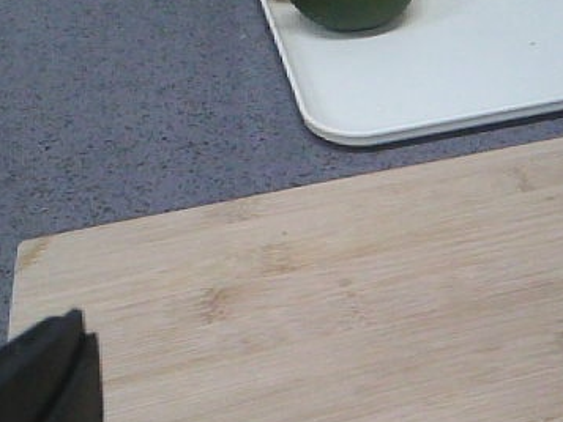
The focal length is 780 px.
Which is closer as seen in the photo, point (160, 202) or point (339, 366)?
point (339, 366)

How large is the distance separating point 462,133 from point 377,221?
100 mm

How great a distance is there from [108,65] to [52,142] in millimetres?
79

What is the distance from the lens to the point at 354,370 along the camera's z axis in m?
0.284

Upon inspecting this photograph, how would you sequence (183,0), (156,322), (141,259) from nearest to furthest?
(156,322)
(141,259)
(183,0)

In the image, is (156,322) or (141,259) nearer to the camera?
(156,322)

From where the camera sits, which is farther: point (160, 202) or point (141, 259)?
point (160, 202)

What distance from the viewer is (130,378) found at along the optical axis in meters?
0.290

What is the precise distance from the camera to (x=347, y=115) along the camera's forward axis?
42.1 centimetres

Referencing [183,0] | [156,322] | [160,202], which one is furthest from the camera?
[183,0]

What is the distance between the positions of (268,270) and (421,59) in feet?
0.657

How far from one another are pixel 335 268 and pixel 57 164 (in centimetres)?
17.2

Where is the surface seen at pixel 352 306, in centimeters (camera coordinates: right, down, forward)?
(2.8, 3.8, 30.6)

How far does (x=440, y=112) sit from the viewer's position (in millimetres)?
416

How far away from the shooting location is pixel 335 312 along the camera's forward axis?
304 millimetres

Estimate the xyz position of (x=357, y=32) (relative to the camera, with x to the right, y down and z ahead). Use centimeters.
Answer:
(4.8, -11.4, 48.9)

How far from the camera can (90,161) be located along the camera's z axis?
415 mm

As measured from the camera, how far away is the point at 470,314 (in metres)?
0.298

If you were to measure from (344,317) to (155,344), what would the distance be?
72 millimetres

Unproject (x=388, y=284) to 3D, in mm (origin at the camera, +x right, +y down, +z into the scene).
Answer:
(43, 30, 313)

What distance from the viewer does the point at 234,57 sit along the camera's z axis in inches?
18.96

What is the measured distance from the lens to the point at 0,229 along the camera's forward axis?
38.1 cm

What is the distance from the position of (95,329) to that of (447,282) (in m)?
0.139
